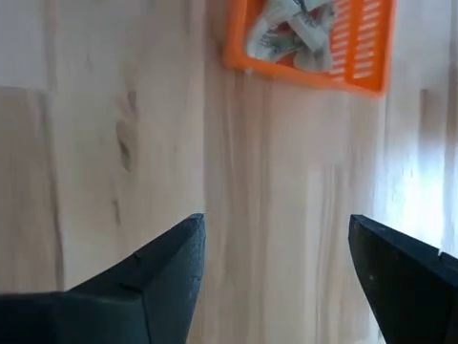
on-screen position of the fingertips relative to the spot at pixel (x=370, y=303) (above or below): Above
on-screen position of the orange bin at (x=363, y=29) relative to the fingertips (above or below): Above
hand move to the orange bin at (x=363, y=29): Right: 7.1 cm, then up: 7.5 cm, then forward: 15.0 cm
